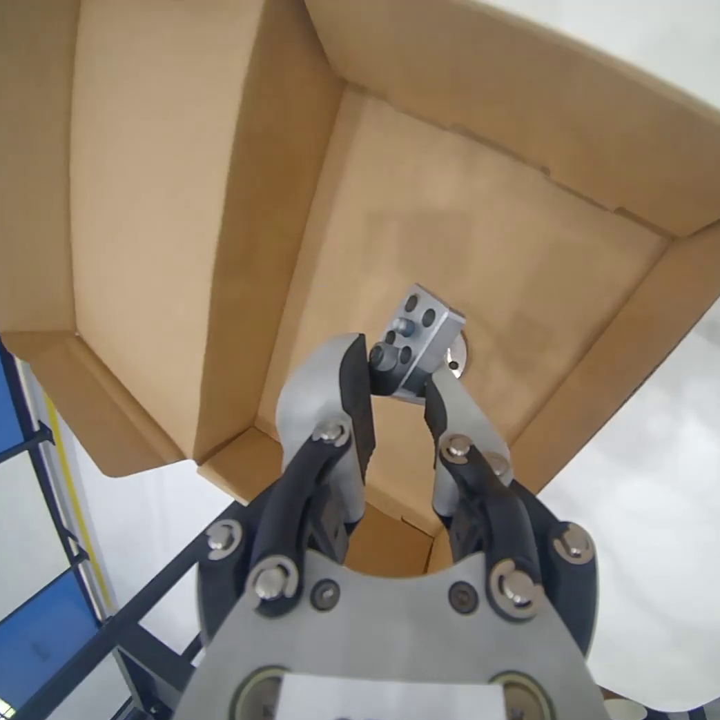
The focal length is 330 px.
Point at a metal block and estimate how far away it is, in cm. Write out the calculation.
Location: (421, 332)
Endpoints: (385, 396), (440, 300)
Size in pixels = √((440 − 385)² + (396 − 300)²) = 111 px
Real size ≈ 4.1 cm
Distance = focal length × real size ÷ size in pixels = 330 × 4.1 ÷ 111 = 12.2 cm
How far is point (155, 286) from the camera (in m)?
0.219
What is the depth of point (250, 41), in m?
0.135
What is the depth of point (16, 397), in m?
1.617
